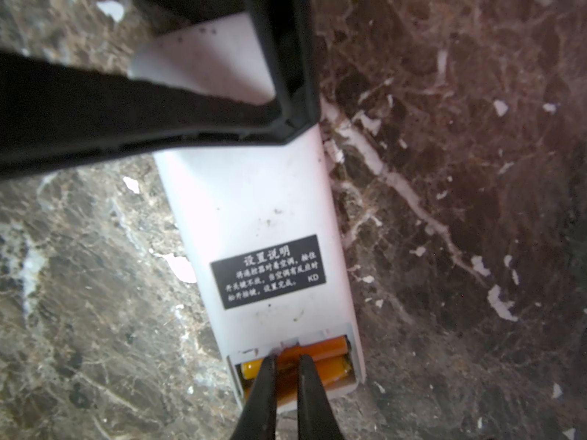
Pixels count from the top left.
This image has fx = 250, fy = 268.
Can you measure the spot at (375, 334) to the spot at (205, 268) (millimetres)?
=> 81 mm.
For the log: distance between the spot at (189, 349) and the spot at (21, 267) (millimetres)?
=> 74 mm.
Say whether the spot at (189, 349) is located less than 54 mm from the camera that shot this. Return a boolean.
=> False
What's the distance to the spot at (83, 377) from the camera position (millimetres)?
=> 104 mm.
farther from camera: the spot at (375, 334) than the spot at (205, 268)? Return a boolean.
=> True
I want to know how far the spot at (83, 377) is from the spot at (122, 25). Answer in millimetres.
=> 134 mm.
